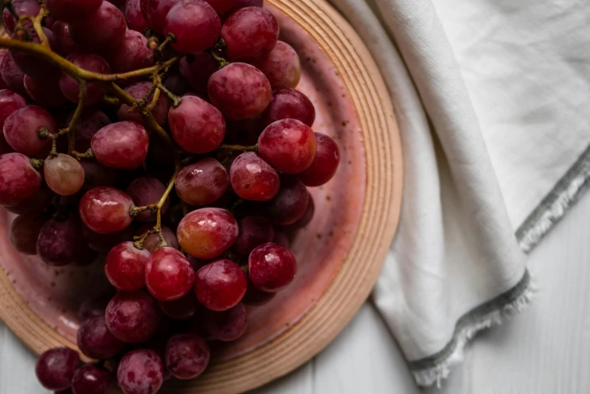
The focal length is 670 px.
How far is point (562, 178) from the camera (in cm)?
33.7
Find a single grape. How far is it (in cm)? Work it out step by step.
Position in the image: (239, 90)
Endpoints: (207, 84), (270, 97)
Size in the image = sqrt((270 - 207)**2 + (97 - 84)**2) = 64 px
Physical size ~ 2.4 cm
Distance = focal length * physical size / size in the image = 670 * 2.4 / 64 = 25.1 cm
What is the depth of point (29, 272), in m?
0.320
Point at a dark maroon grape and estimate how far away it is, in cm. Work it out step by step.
Position in the image: (133, 316)
Endpoints: (106, 312), (161, 321)
Size in the image = sqrt((161 - 106)**2 + (321 - 312)**2) = 56 px
Physical size ~ 2.2 cm
Distance = focal length * physical size / size in the image = 670 * 2.2 / 56 = 26.3 cm
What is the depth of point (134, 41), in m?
0.257
